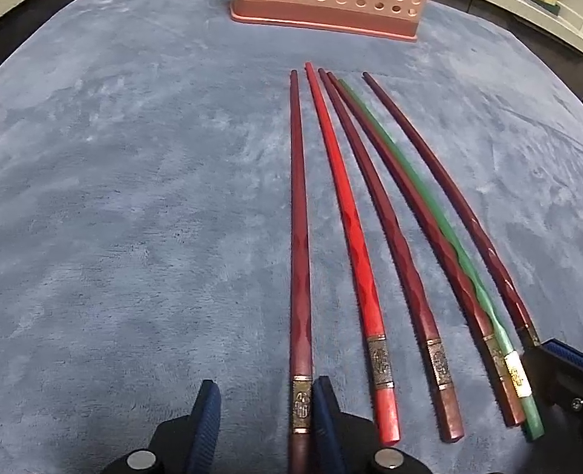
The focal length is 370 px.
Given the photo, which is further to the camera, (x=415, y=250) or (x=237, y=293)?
(x=415, y=250)

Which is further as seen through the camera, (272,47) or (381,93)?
(272,47)

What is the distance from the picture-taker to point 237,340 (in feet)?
0.417

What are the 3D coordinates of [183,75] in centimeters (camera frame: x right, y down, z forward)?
(-7.0, -11.1, 22.8)

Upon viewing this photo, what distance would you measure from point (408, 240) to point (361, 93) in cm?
12.5

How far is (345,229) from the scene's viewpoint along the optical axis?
162 millimetres

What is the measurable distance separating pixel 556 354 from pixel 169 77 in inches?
10.38

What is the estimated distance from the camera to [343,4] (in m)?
0.293

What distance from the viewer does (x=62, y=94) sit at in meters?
0.209

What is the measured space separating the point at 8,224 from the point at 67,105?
10.1cm

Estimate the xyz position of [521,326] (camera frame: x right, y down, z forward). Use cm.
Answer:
(10.8, 3.7, 14.6)

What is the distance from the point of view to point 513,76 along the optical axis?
347 mm

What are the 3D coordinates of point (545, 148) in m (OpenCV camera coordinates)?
(0.215, -0.084, 0.257)

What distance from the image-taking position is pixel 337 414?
0.094m

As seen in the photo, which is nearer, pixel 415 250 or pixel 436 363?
pixel 436 363

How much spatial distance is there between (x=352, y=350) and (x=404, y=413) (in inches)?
1.21

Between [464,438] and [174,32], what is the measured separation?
33.9cm

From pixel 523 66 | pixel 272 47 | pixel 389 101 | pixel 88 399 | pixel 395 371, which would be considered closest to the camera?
pixel 88 399

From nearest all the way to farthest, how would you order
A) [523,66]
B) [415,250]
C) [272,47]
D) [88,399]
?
[88,399], [415,250], [272,47], [523,66]

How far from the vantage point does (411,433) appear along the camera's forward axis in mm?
114

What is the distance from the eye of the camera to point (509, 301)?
0.503 ft

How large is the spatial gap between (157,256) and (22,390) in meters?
0.076

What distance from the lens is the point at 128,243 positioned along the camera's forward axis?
14.5 cm
